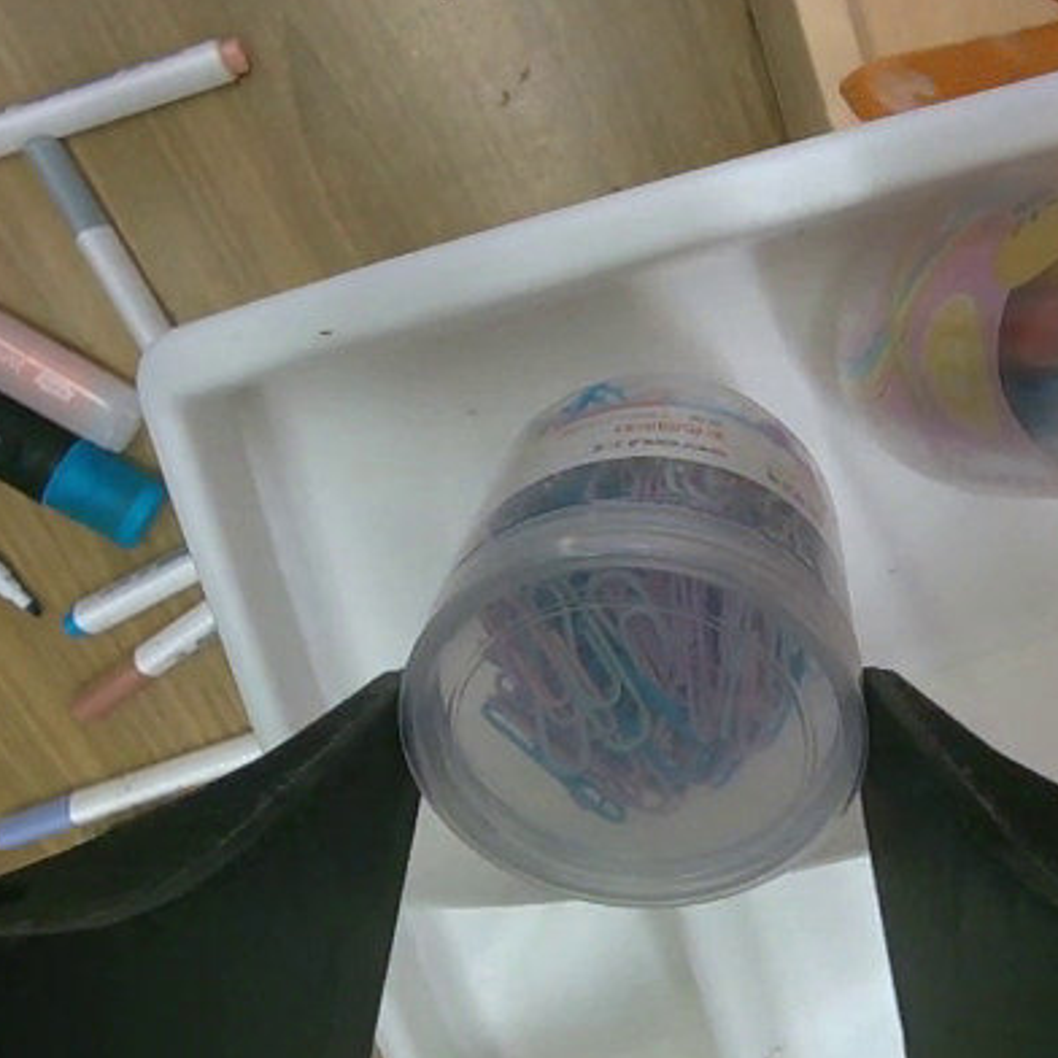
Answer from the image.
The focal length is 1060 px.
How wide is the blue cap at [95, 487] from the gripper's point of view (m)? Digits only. 0.035
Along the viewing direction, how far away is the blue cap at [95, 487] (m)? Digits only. 0.361
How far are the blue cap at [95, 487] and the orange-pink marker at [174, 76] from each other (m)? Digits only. 0.138
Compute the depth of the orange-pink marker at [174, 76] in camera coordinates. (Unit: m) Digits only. 0.341
